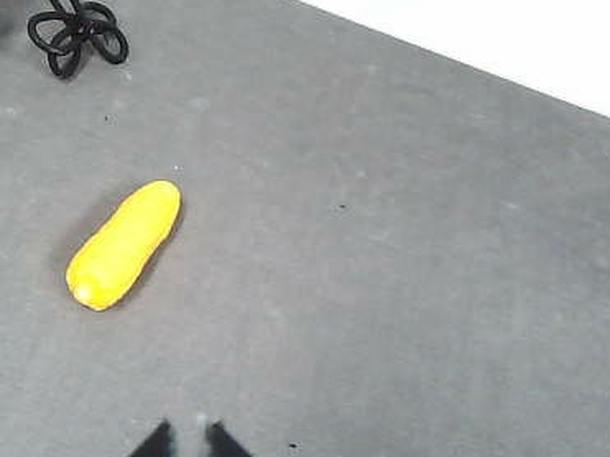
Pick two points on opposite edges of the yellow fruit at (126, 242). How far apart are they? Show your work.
Real size ~ 4.0 cm
Endpoints: (104, 224), (147, 260)
Apparent size = sqrt((147 - 104)**2 + (260 - 224)**2) = 56 px
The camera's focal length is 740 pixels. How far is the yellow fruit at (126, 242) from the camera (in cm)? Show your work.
Distance from the camera = focal length * real size / apparent size = 740 * 4.0 / 56 = 52.9 cm
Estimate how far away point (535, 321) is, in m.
0.63
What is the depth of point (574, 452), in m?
0.56
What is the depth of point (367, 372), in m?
0.56
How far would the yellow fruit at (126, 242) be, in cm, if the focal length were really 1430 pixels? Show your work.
Distance from the camera = focal length * real size / apparent size = 1430 * 4.0 / 56 = 102.1 cm
